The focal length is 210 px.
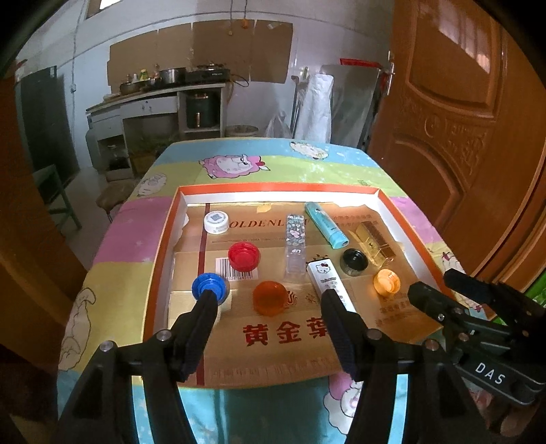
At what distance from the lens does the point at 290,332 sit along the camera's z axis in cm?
16.4

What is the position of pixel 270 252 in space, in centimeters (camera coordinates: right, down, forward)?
(-0.1, 1.5, 22.2)

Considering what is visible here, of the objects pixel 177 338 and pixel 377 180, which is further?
pixel 377 180

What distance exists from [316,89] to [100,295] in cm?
138.3

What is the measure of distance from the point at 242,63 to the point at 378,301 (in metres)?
2.01

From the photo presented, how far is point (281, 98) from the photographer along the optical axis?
161.3 centimetres

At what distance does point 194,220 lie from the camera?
250 mm

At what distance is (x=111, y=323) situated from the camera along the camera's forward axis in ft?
0.47

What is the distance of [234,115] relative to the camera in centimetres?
165.0

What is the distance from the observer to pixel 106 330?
13.7cm

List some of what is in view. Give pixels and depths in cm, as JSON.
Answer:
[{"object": "shallow orange-rimmed tray", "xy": [163, 239], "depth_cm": 18.8}]

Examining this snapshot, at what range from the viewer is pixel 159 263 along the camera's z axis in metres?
0.17

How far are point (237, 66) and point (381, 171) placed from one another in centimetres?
172.6

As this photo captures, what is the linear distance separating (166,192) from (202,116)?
54.72 inches

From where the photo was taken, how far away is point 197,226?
0.24 metres

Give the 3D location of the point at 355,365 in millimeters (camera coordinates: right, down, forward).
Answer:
(32, 48, 64)

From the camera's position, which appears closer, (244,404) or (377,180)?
(244,404)

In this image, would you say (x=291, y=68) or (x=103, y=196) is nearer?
(x=103, y=196)
